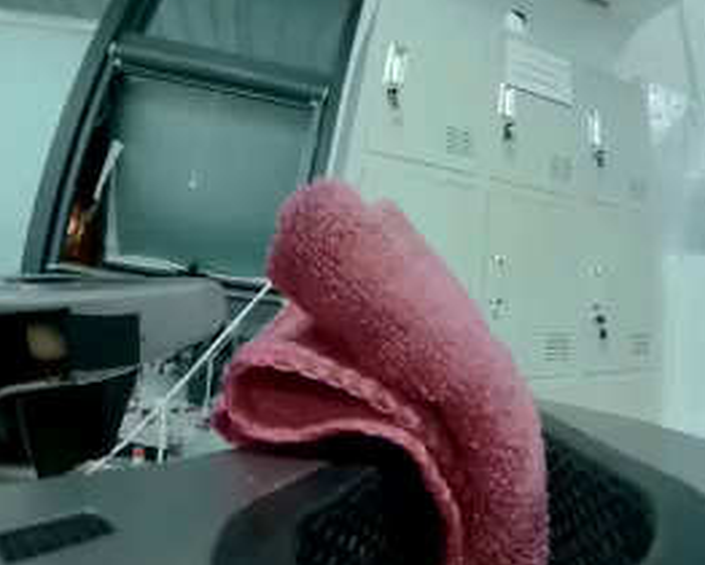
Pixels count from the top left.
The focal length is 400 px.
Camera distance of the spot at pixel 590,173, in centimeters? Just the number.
92.3
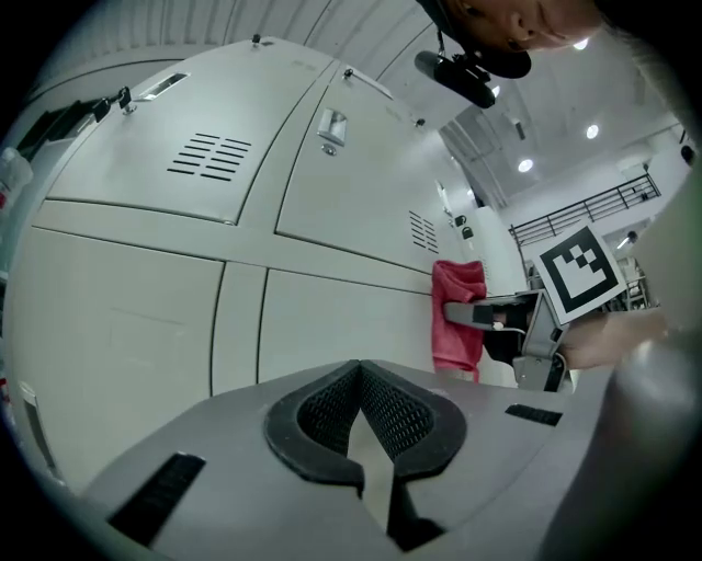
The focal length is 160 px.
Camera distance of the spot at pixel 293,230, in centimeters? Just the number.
13.4
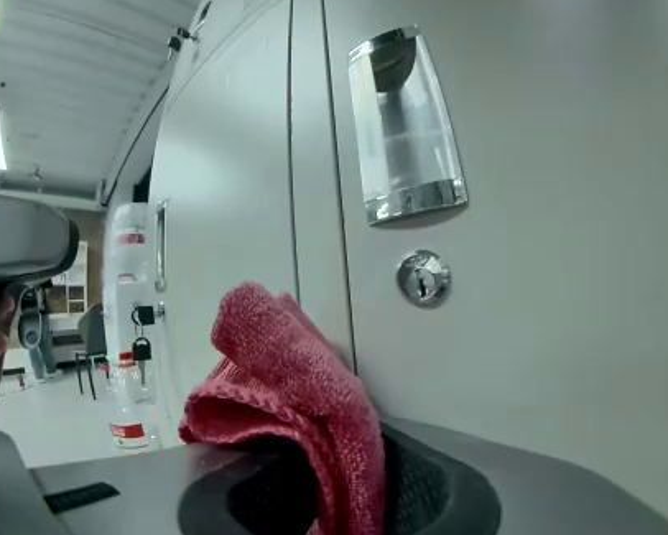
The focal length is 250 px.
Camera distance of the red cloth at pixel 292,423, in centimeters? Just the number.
5.9
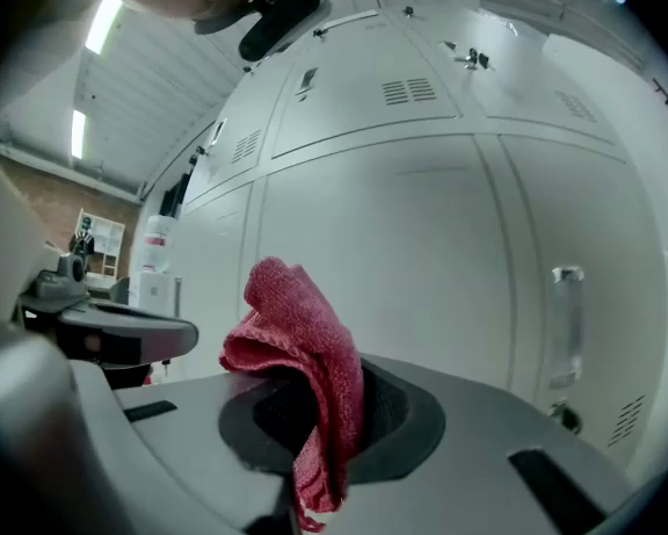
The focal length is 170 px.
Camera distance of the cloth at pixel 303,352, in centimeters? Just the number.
6.8
